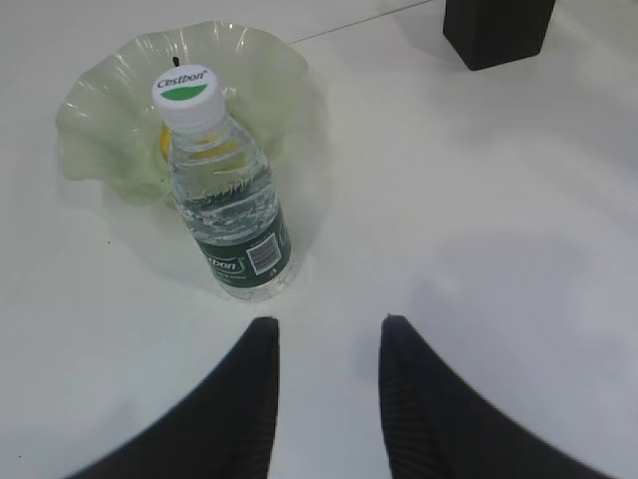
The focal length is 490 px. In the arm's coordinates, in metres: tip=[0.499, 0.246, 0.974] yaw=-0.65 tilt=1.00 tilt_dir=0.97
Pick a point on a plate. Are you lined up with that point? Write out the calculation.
Plate: at (101, 120)
Where the gripper would land if lowered straight down: below the image
Offset right in the image ≈ -0.214 m
Offset up in the image ≈ 0.285 m
Image right, in the arm's axes = (cos(yaw), sin(yaw)) = (cos(-0.65), sin(-0.65)) = (0.796, -0.605)
Image up, in the arm's axes = (-sin(yaw), cos(yaw)) = (0.605, 0.796)
Move = offset right * image right + offset up * image up = -0.214 * (0.796, -0.605) + 0.285 * (0.605, 0.796) = (0.002, 0.356) m
New position = tip + move = (0.499, 0.246) + (0.002, 0.356) = (0.501, 0.602) m
Length of the move = sqrt(0.002^2 + 0.356^2) = 0.356 m
Lined up (within 0.02 m)? 0.356 >= 0.02, so no
